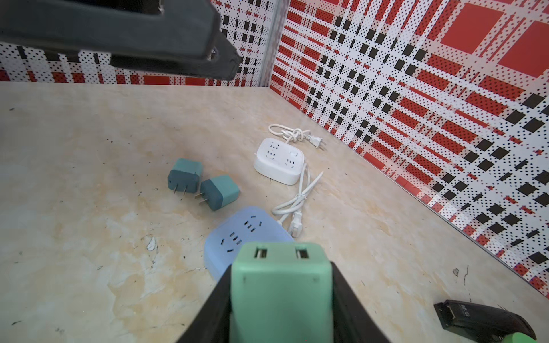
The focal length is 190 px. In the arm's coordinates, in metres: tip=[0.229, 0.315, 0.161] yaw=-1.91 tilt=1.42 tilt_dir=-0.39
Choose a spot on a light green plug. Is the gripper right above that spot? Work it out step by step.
Light green plug: at (280, 285)
Where the gripper would land: (275, 276)
Offset right in the picture ~ -0.004 m
Offset up in the picture ~ -0.012 m
Picture right, in the arm's axes = (cos(yaw), sin(yaw)) = (cos(-1.91), sin(-1.91)) = (-0.333, -0.943)
Picture up, in the arm's axes = (-sin(yaw), cos(yaw)) = (0.943, -0.333)
Move = offset right * picture right + offset up * picture up = -0.004 * (-0.333, -0.943) + (-0.012) * (0.943, -0.333) = (-0.010, 0.008) m
Target = tip + move = (0.229, 0.315) + (-0.010, 0.008) = (0.219, 0.323) m
Distance to move = sqrt((-0.010)**2 + 0.008**2) = 0.013 m
Lined up (within 0.02 m)? 0.013 < 0.02, so yes
